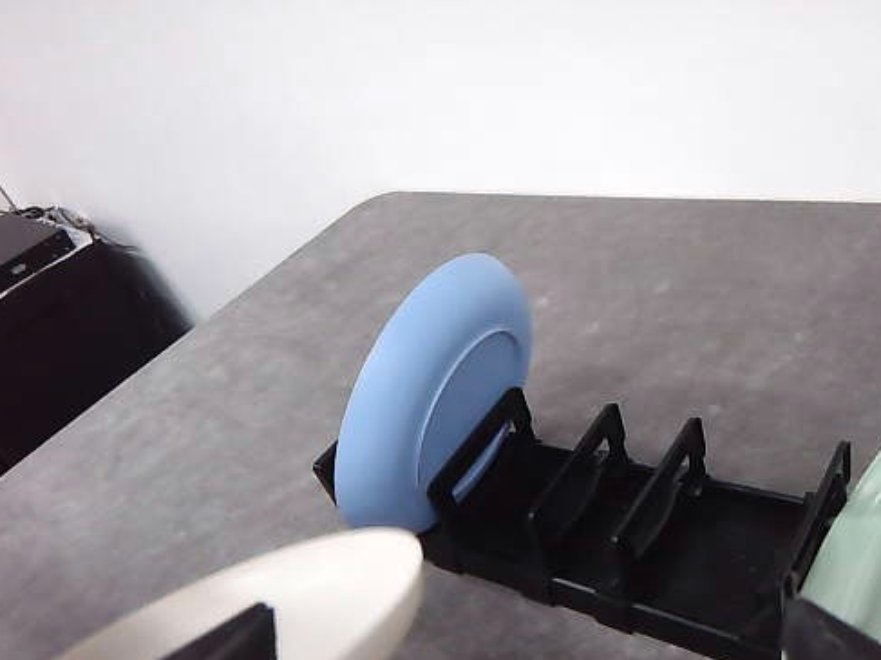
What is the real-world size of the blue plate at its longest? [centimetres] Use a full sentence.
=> Tip to tip, the blue plate measures about 18.3 cm.
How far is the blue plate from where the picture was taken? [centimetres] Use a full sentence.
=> Along the camera's viewing axis, the blue plate is 46.6 cm out.
